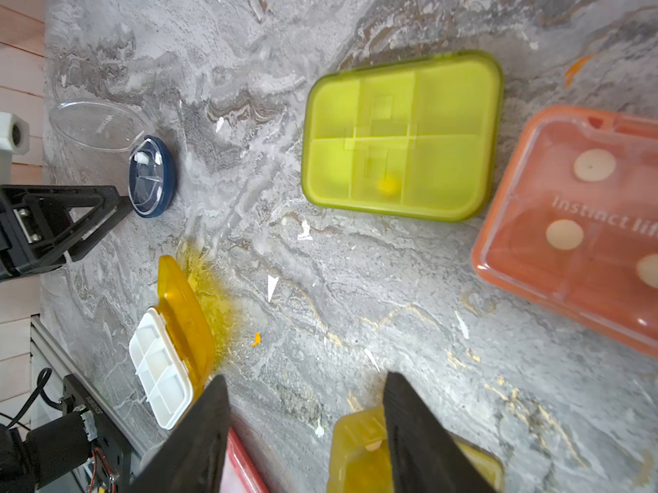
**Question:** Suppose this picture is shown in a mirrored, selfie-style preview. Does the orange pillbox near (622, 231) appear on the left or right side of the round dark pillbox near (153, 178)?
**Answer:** left

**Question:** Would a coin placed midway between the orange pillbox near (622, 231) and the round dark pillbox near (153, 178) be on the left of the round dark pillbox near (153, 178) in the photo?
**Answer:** no

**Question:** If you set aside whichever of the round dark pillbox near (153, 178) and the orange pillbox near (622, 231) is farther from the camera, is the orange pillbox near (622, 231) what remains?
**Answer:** yes

